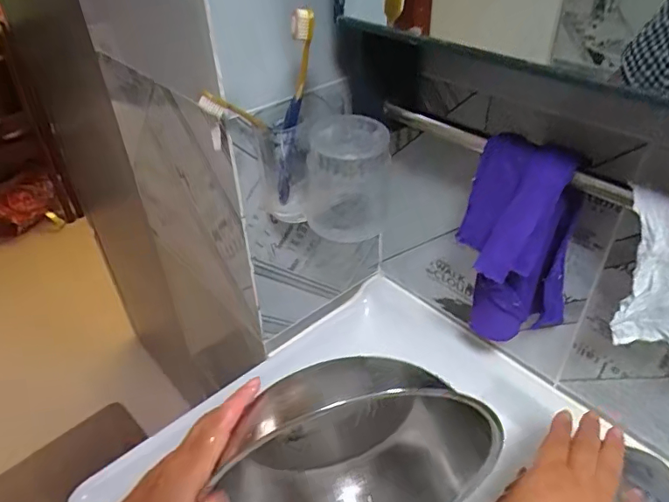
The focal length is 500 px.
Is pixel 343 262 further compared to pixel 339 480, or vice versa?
pixel 343 262

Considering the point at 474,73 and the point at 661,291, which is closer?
the point at 661,291

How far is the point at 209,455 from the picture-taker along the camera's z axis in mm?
368

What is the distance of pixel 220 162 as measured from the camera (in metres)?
0.76

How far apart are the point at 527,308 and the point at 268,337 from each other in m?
0.31

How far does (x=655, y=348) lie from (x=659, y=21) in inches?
19.23

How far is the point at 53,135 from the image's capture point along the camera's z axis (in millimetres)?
1819

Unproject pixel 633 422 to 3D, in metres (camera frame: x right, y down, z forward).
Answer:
(0.313, 0.180, 0.521)

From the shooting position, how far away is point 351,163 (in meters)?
0.41

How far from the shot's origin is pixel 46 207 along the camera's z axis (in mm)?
2311

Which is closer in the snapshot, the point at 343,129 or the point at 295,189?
the point at 343,129

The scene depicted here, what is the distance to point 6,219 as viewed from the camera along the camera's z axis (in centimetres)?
222.4

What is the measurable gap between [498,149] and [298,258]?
0.895 feet

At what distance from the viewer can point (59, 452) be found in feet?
5.06

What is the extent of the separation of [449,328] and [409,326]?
0.07 metres

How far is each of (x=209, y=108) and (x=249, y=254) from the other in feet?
0.60

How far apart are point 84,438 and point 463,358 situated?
1.38 metres

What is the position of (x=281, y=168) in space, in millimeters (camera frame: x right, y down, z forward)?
(-50, -78, 468)

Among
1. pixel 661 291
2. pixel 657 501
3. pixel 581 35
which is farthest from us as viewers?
pixel 581 35

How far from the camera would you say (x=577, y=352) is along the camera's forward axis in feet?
1.75

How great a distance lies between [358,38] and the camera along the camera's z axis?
0.45 m

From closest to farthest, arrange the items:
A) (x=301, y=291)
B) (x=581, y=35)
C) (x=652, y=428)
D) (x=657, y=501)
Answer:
(x=657, y=501) → (x=652, y=428) → (x=301, y=291) → (x=581, y=35)

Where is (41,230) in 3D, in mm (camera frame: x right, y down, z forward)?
(-1328, -94, 2256)
